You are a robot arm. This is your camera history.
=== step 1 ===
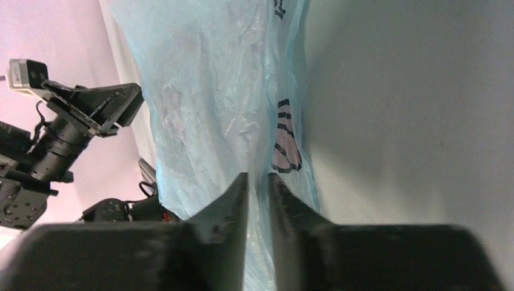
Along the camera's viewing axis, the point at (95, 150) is 774 mm out.
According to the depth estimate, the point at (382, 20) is 92 mm from the camera.
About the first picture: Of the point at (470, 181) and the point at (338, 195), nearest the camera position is the point at (470, 181).
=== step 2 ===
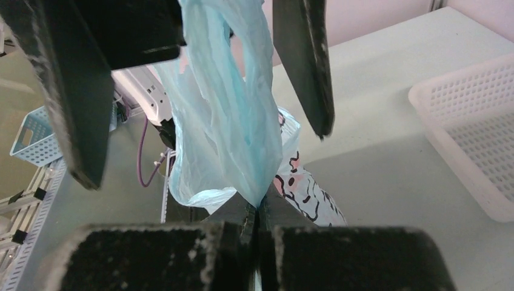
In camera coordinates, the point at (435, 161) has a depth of 468 mm.
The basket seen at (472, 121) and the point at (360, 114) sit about 204 mm from each other.
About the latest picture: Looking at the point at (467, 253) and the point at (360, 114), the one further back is the point at (360, 114).
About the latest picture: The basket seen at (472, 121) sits 490 mm from the camera.
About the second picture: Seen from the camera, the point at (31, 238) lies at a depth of 628 mm.
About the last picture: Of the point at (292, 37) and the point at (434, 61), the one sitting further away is the point at (434, 61).
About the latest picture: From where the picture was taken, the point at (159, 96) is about 490 mm away.
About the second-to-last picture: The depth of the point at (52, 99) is 358 mm.
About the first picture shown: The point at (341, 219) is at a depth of 137 mm.
